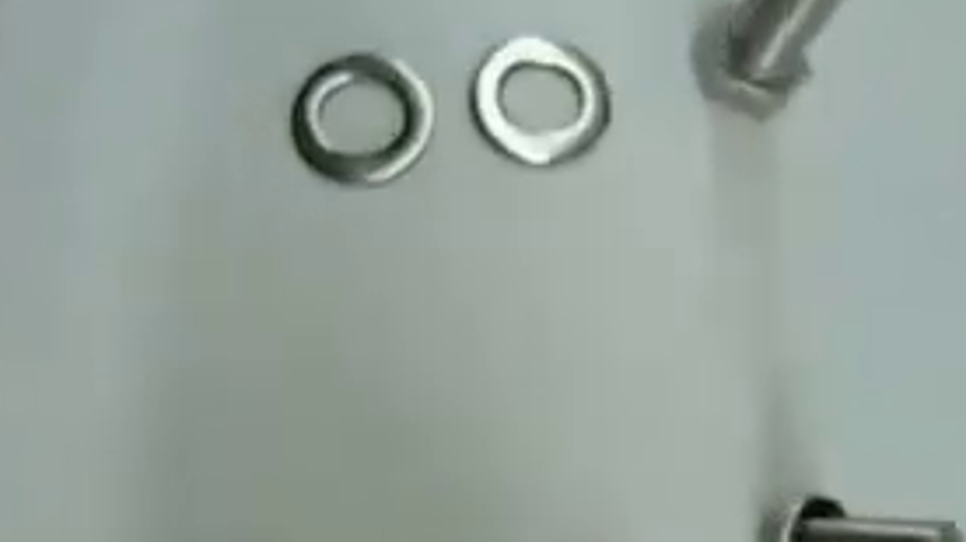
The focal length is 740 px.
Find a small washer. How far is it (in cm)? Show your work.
Pixel: (526, 145)
Opposite edges: (492, 53), (586, 147)
Size in pixels = √((586 - 492)² + (147 - 53)²) = 133 px
Physical size ≈ 3.4 cm
Depth = focal length · physical size / size in pixels = 740 · 3.4 / 133 = 18.9 cm
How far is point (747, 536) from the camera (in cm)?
15.5
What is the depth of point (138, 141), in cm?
17.3
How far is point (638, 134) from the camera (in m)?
0.183
